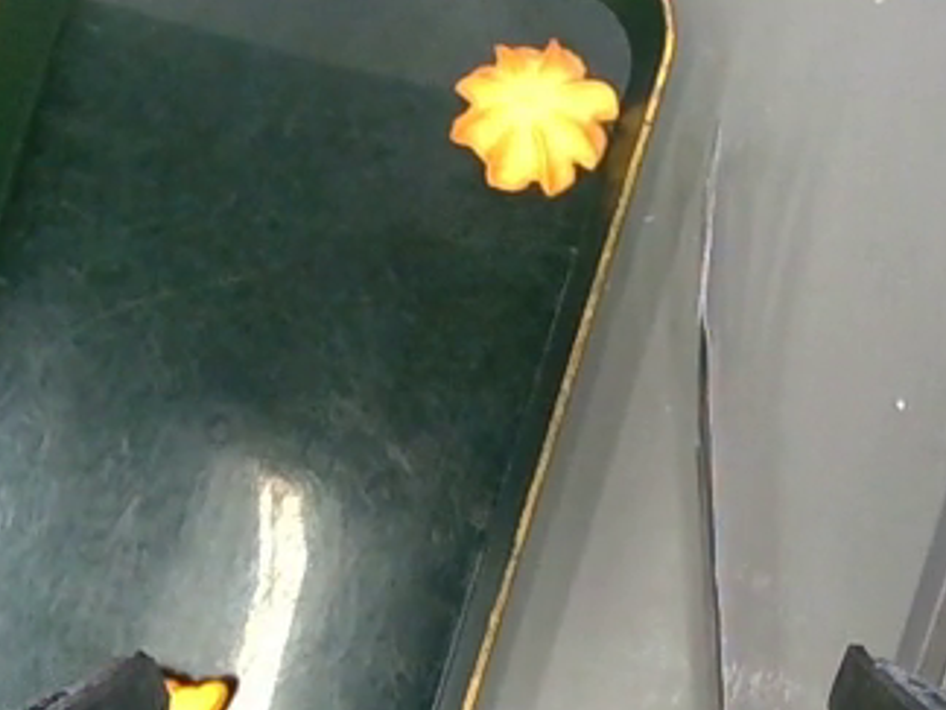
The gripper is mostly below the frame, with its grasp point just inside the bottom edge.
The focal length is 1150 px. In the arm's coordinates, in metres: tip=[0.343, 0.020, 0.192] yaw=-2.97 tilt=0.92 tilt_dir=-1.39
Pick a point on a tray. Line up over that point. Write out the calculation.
Tray: at (229, 355)
Where the gripper would land: (514, 627)
Offset right in the image ~ -0.081 m
Offset up in the image ~ 0.077 m
Image right, in the arm's axes = (cos(yaw), sin(yaw)) = (cos(-2.97), sin(-2.97)) = (-0.985, -0.171)
Image up, in the arm's axes = (-sin(yaw), cos(yaw)) = (0.171, -0.985)
Move = offset right * image right + offset up * image up = -0.081 * (-0.985, -0.171) + 0.077 * (0.171, -0.985) = (0.093, -0.062) m
New position = tip + move = (0.343, 0.020) + (0.093, -0.062) = (0.436, -0.042) m
Length of the move = sqrt(0.093**2 + (-0.062)**2) = 0.112 m
Lined up before the move (within 0.02 m)? 0.112 >= 0.02, so no
